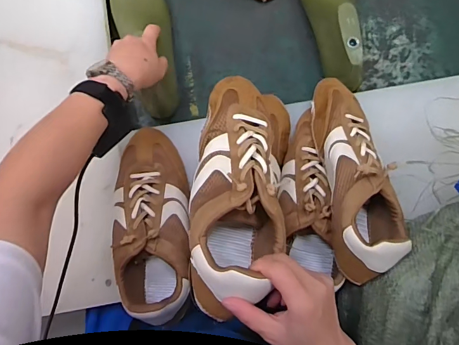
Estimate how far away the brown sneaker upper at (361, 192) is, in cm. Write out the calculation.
Endpoints: (324, 78), (381, 274)
Actual size ~ 25.8 cm
Size in pixels = sqrt((381 - 324)**2 + (274 - 78)**2) = 204 px
Focal length ~ 390 px
Distance = focal length * actual size / size in pixels = 390 * 25.8 / 204 = 49.3 cm
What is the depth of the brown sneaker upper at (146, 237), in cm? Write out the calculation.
Endpoints: (151, 127), (151, 324)
Actual size ~ 26.6 cm
Size in pixels = 324 - 127 = 197 px
Distance = focal length * actual size / size in pixels = 390 * 26.6 / 197 = 52.7 cm
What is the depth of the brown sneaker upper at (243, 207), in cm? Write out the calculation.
Endpoints: (236, 75), (227, 320)
Actual size ~ 26.5 cm
Size in pixels = sqrt((236 - 227)**2 + (320 - 75)**2) = 245 px
Distance = focal length * actual size / size in pixels = 390 * 26.5 / 245 = 42.2 cm
